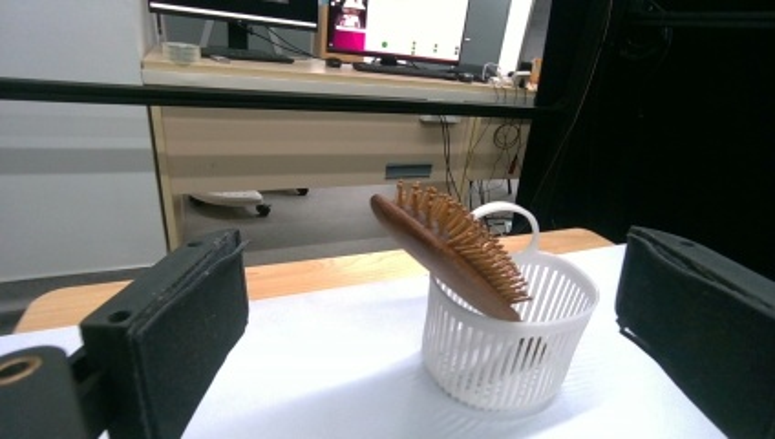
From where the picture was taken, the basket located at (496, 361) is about 0.284 meters away.
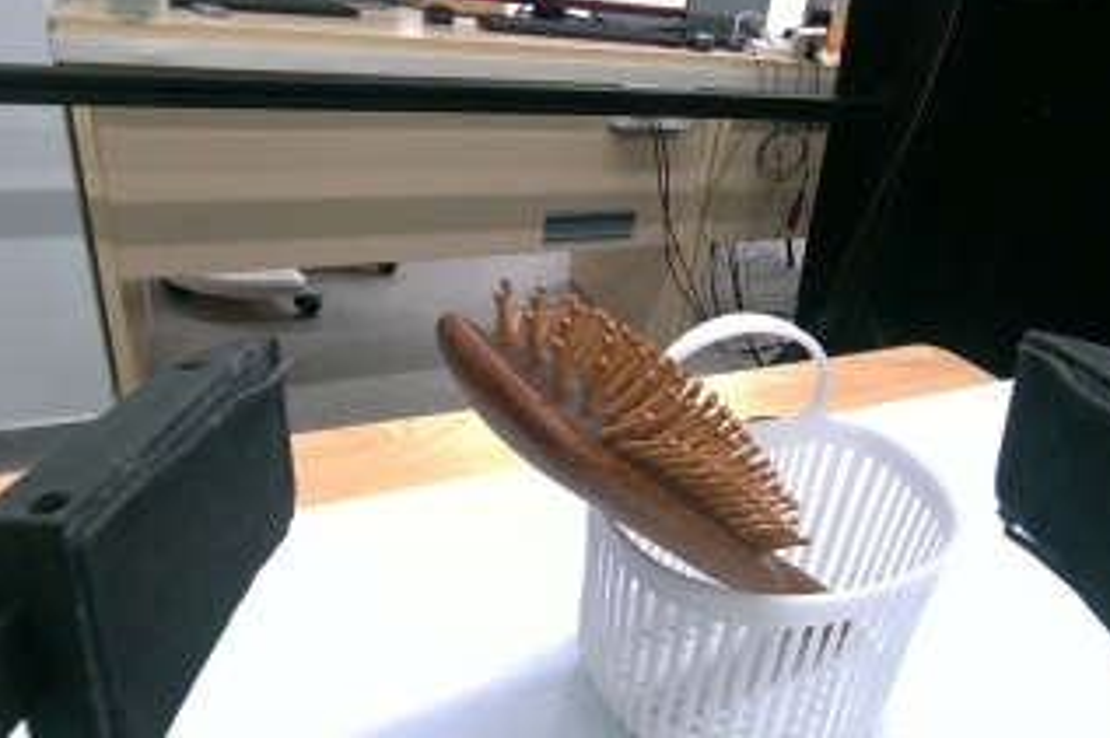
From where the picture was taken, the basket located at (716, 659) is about 0.243 meters away.
